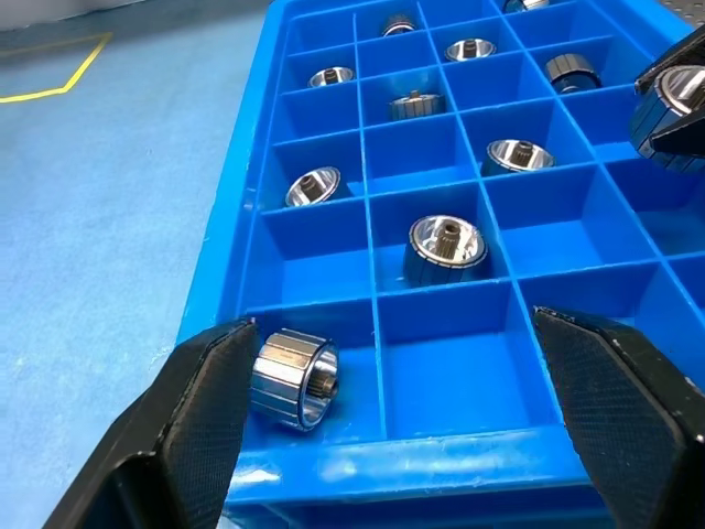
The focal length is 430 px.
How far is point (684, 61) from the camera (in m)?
0.16
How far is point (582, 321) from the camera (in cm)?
8.6
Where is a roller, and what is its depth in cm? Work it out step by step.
Position in the image: (292, 378)
Edges: (283, 424), (306, 334)
Size in pixels = sqrt((306 - 283)^2 + (424 - 334)^2) = 93 px
True size ≈ 3.3 cm
Distance = focal length * true size / size in pixels = 430 * 3.3 / 93 = 15.3 cm
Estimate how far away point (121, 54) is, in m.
0.51
